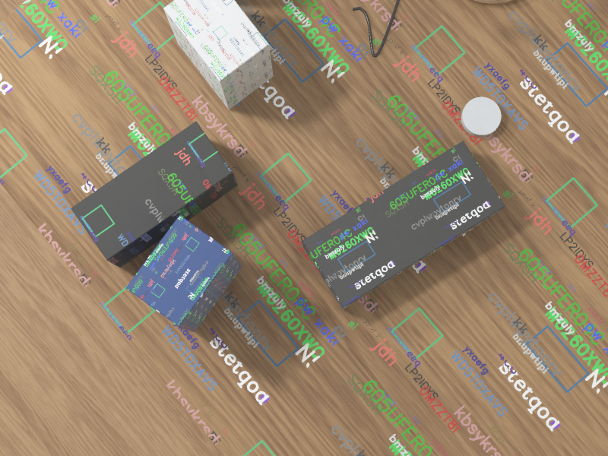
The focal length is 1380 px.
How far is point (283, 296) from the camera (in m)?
1.50
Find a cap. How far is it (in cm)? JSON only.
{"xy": [481, 116], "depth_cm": 150.8}
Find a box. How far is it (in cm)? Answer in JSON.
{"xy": [403, 225], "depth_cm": 145.6}
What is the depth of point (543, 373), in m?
1.49
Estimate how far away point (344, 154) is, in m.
1.52
